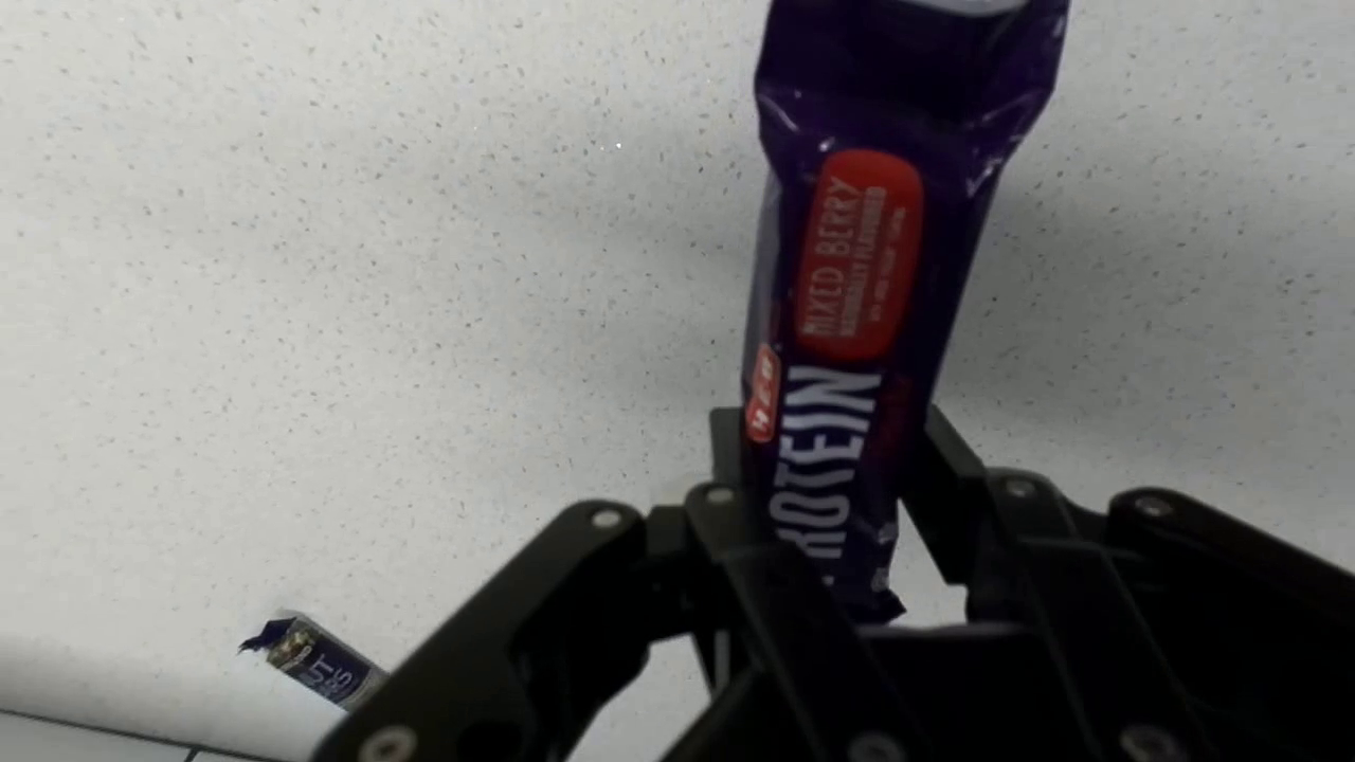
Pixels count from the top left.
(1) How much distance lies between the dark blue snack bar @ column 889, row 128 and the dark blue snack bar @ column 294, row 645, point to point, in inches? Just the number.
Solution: 19.5
